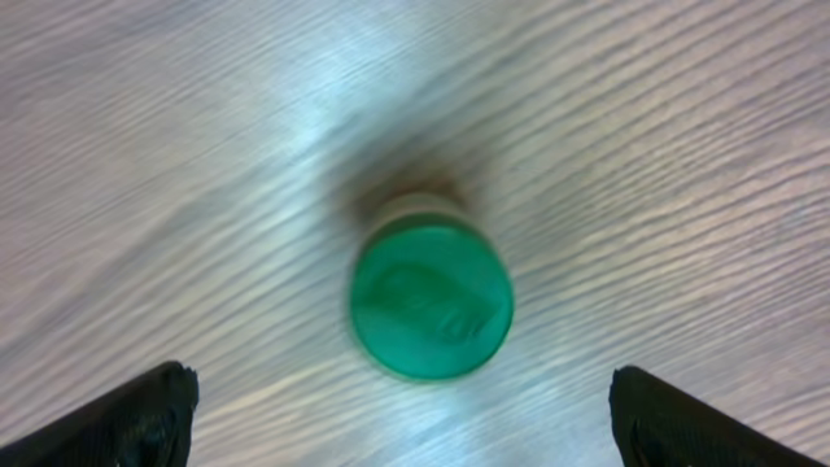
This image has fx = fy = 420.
> The green-lidded jar at (431,297): still ahead of the fingertips after they advance 100 mm in the direction they face?
No
> What's the lateral misalignment of the green-lidded jar at (431,297) relative to the jaws?
Right 7 mm
